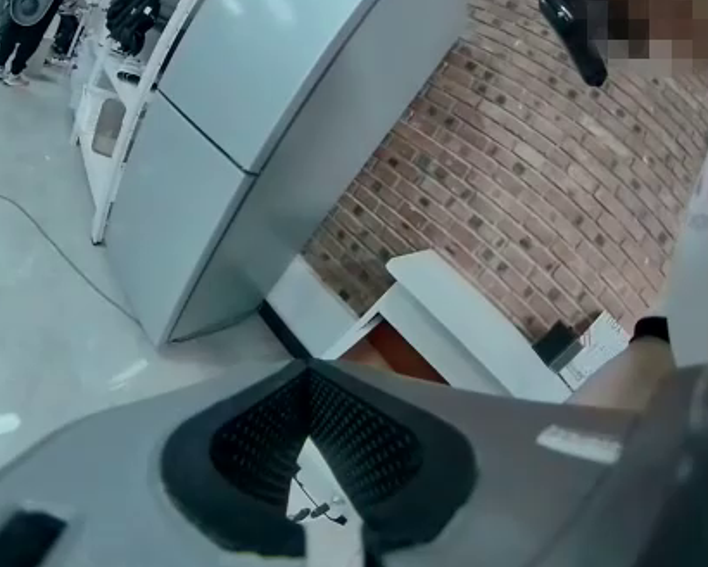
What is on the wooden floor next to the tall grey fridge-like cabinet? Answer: The floor isn't wooden; it's smooth, shiny and pale, with a thin cable on it.
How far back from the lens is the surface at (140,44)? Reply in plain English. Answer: Looks like 0.484 meters.
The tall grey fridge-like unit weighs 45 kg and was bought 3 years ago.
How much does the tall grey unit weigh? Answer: 45 kg
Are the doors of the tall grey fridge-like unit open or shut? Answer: They are shut.
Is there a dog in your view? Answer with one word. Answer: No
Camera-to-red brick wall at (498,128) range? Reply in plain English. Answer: Estimated at 0.775 meters.
